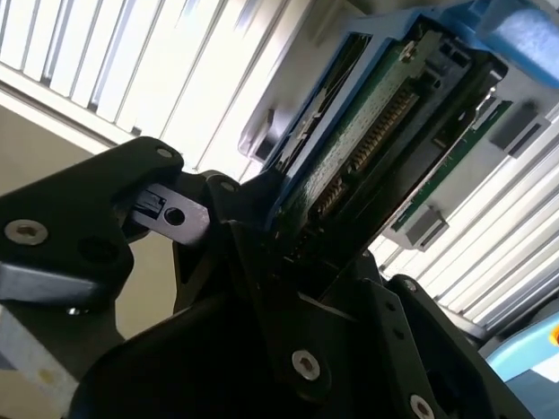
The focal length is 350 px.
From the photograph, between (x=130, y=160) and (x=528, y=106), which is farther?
(x=528, y=106)

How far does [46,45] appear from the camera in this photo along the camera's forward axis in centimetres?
28.4

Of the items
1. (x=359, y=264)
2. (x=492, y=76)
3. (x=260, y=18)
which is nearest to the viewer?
(x=492, y=76)

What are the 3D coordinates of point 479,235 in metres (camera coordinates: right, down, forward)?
(0.204, 0.027, 0.357)

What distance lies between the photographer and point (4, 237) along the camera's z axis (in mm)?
60

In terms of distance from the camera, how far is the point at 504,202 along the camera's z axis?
1.110 ft

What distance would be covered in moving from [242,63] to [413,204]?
0.611ft

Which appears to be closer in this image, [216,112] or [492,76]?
[492,76]

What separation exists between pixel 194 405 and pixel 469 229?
1.187ft

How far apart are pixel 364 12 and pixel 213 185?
0.727 ft

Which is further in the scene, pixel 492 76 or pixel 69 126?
pixel 69 126

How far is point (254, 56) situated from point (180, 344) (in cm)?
26.4

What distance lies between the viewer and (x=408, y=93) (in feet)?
0.295

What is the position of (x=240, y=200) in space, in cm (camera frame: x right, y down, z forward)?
(-1.2, -0.3, 11.2)

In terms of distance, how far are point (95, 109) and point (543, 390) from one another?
57.1cm

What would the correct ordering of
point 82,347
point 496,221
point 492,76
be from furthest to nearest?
point 496,221, point 492,76, point 82,347

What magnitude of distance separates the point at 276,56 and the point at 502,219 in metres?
0.268

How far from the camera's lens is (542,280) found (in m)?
0.382

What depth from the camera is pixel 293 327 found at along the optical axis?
7.0 cm

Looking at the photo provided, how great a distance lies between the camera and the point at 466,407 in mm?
82

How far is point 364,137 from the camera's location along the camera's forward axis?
0.096 meters

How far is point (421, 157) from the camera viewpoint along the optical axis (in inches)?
3.60

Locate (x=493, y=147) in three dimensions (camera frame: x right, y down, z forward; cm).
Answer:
(18.7, -5.4, 30.6)
